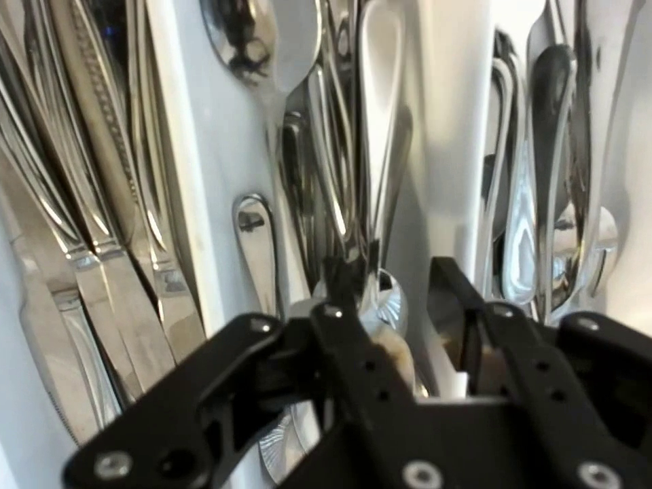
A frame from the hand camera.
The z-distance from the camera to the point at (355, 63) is 0.177 m.
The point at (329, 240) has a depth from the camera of 0.199 m.
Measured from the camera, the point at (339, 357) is 0.100 m away.
